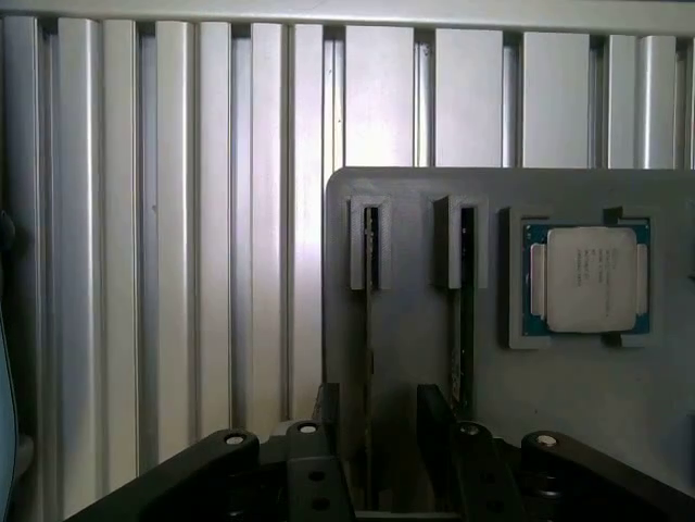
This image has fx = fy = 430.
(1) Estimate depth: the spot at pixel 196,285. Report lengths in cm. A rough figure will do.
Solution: 19 centimetres or so.
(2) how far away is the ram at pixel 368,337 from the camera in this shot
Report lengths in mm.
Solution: Roughly 159 millimetres from the viewpoint.
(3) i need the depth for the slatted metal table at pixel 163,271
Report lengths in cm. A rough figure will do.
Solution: 19 centimetres from the camera.
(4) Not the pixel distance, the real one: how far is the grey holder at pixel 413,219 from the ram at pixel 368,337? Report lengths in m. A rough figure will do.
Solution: approx 0.05 metres
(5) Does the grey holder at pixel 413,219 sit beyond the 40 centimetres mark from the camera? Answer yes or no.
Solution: no
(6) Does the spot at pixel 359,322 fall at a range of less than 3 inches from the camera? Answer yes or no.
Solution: no
